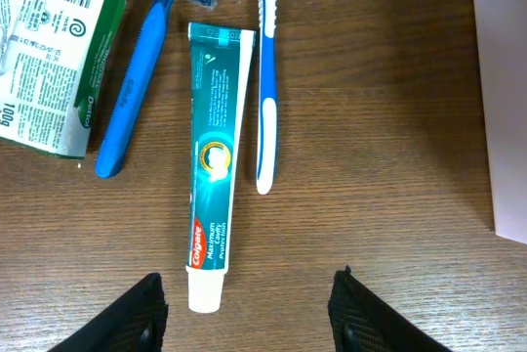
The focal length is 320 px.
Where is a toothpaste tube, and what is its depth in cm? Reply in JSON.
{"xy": [222, 45], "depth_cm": 16.2}
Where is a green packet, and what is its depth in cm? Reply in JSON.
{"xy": [33, 88], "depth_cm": 13.9}
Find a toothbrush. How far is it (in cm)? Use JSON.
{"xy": [150, 39], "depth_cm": 15.6}
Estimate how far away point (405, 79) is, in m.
0.173
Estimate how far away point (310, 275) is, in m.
0.177
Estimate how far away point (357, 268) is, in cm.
17.8
